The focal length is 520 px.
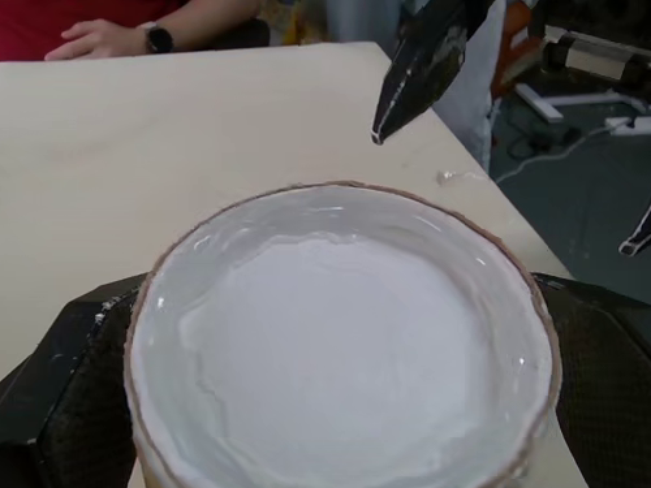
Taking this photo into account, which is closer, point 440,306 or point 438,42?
point 440,306

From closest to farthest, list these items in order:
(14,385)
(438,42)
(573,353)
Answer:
1. (14,385)
2. (573,353)
3. (438,42)

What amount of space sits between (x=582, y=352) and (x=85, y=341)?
0.070m

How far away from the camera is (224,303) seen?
0.069 meters

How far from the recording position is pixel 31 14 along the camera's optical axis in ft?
2.504

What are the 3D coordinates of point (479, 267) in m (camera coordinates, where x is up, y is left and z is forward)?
(-0.003, -0.021, 0.073)

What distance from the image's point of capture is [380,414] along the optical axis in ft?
0.201

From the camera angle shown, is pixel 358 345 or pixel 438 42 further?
pixel 438 42

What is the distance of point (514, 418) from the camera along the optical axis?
0.061 meters

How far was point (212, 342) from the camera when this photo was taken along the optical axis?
0.212 feet

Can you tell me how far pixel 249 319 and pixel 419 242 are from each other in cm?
2.7

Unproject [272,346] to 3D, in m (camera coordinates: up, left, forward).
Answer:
(-0.013, 0.007, 0.066)

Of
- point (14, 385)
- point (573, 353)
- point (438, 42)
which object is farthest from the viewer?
point (438, 42)

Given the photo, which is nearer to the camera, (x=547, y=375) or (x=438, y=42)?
(x=547, y=375)

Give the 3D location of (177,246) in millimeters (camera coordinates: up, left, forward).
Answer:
(0, 21, 71)

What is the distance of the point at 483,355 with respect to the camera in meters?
0.066

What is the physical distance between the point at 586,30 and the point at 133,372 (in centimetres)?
17.5

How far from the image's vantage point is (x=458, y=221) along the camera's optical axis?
0.076 meters

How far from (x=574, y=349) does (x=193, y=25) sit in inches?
32.18

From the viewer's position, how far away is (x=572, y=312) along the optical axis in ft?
0.257

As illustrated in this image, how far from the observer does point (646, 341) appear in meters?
0.067

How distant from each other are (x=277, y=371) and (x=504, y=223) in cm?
31.0
